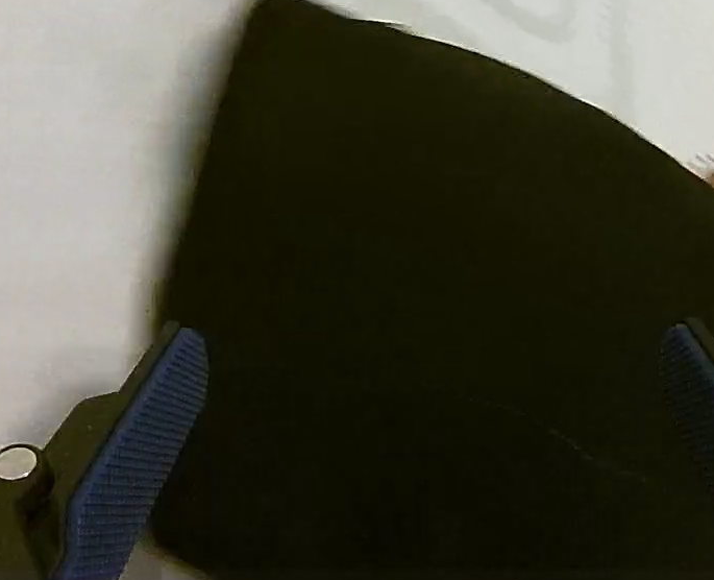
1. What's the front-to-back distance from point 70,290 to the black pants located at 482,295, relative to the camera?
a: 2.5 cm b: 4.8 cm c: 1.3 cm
b
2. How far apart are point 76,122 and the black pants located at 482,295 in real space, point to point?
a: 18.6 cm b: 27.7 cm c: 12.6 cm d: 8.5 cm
c
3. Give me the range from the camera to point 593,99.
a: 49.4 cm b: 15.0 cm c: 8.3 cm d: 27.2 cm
d
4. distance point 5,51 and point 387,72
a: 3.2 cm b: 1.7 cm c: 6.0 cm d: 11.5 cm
d
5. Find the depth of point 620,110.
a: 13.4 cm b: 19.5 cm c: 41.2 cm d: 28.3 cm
d
